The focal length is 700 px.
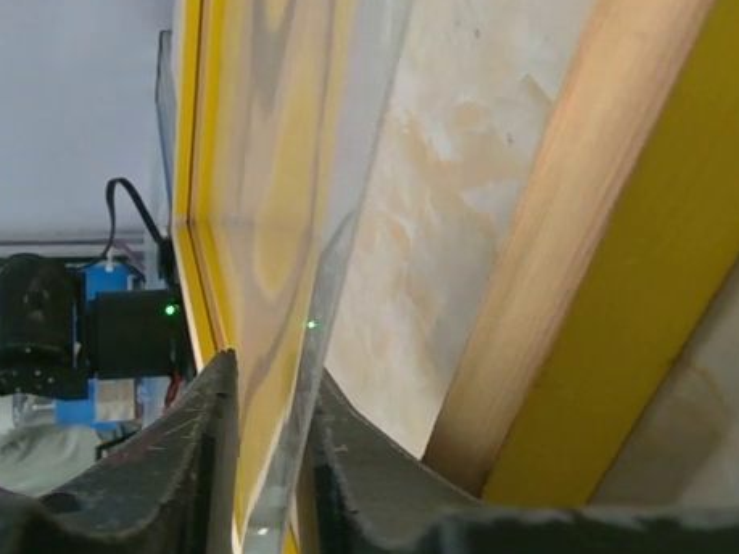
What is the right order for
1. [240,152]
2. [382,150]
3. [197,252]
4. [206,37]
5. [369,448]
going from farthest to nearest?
1. [197,252]
2. [206,37]
3. [240,152]
4. [382,150]
5. [369,448]

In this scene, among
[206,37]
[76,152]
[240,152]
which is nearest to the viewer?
[240,152]

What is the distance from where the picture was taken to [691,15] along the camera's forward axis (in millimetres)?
65

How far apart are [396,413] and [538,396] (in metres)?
0.085

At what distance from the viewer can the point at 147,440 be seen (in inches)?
3.63

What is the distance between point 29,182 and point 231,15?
1.636 feet

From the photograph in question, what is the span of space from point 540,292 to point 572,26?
0.150 ft

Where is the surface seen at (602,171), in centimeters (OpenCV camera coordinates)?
(2.3, -1.1, 7.4)

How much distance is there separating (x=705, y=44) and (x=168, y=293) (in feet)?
1.448

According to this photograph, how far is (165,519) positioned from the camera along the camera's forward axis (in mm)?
62

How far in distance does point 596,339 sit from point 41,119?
0.698 meters

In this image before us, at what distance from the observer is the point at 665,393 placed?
9.2cm

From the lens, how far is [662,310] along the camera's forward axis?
0.084 meters

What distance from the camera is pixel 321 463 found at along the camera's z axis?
0.088m

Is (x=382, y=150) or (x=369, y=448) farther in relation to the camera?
(x=382, y=150)

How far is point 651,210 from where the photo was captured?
0.075 meters

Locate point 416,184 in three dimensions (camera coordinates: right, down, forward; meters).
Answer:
(0.010, -0.020, 0.156)

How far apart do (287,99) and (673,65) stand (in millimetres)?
187

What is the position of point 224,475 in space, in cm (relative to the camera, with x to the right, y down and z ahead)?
(-2.1, 2.9, 10.1)

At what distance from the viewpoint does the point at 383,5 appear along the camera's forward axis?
16.2cm

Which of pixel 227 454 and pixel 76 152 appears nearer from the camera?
pixel 227 454

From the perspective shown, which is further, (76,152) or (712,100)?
(76,152)

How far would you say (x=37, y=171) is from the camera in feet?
2.323
